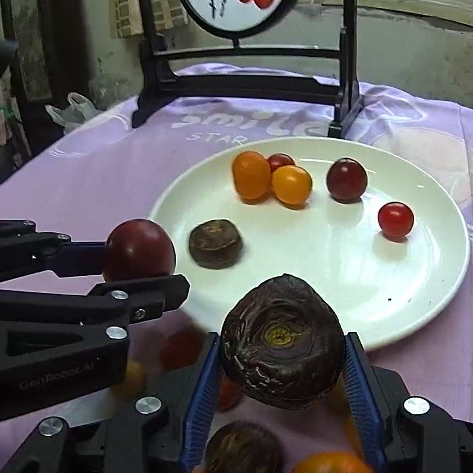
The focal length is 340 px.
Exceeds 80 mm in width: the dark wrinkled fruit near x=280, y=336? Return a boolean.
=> false
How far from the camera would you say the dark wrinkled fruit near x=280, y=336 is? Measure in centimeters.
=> 11.0 cm.
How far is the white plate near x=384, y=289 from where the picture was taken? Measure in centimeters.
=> Roughly 23.5 cm.
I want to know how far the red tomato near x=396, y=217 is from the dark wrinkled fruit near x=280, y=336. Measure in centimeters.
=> It's about 18.3 cm.
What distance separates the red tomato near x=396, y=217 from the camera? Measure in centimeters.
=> About 25.8 cm.
